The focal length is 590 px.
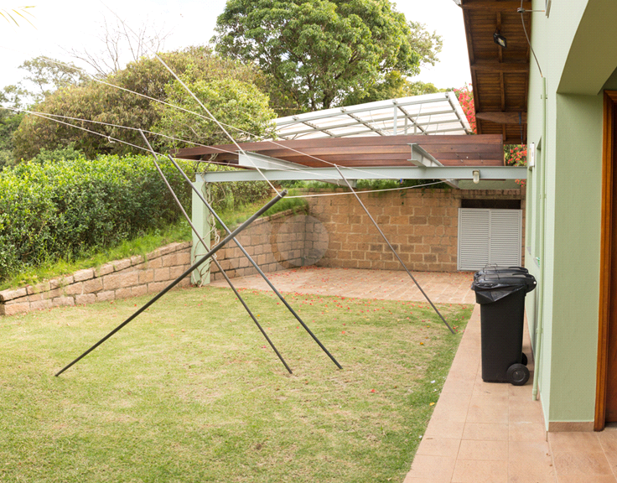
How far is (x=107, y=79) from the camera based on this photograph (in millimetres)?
16562

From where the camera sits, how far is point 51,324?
7.39 metres

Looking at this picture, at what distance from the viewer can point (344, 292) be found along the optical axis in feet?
36.6

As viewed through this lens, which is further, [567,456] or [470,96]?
[470,96]

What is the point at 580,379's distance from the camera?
3.94 meters

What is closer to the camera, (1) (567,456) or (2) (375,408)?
(1) (567,456)

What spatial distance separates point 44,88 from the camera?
21961 mm

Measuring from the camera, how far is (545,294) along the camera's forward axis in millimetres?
4297

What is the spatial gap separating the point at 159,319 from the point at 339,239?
7.97 metres

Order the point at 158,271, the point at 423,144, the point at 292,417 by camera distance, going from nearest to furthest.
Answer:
1. the point at 292,417
2. the point at 423,144
3. the point at 158,271

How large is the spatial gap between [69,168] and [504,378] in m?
7.81

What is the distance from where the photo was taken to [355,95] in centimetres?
2168

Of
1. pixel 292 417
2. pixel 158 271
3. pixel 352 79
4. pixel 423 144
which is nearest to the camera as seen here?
pixel 292 417

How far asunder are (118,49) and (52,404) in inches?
638

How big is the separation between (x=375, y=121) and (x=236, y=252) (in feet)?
13.4

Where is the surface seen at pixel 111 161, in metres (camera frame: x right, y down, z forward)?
(-3.67, -1.49, 10.78)

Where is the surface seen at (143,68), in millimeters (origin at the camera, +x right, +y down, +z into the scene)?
(-4468, -4686, 15826)

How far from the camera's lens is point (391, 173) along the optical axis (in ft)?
33.2

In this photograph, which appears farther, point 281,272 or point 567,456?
point 281,272

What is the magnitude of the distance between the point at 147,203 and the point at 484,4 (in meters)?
7.20

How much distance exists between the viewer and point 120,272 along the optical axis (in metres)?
9.54

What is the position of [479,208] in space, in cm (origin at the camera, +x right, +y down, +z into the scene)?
(420, -81, 1482)

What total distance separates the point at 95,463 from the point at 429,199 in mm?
12478
